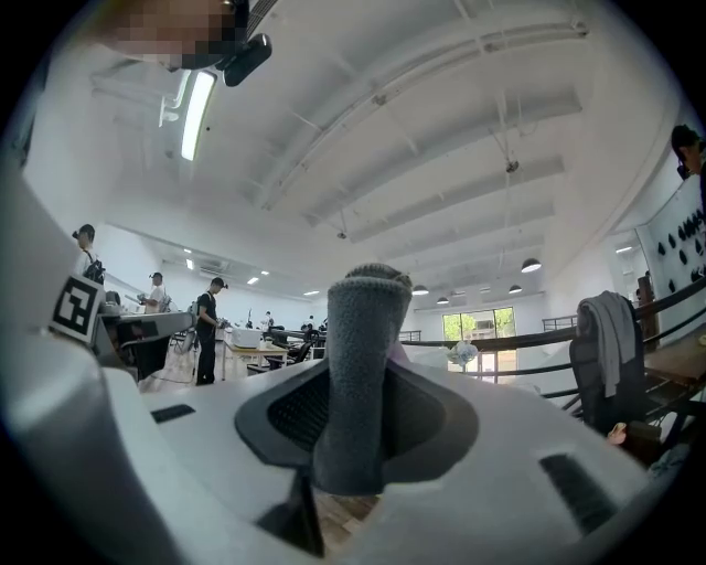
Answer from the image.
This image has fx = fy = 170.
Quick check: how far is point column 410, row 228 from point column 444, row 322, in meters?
Straight line: 4.58 meters.
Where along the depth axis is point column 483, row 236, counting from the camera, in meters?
It's roughly 3.83 meters from the lens.
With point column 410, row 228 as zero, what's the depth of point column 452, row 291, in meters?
Roughly 1.88 meters farther from the camera.
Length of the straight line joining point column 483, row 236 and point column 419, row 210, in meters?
Just about 2.15 meters.
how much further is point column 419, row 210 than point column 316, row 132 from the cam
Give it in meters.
I'd say 1.77 meters.
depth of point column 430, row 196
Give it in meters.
I'd say 3.13 meters.
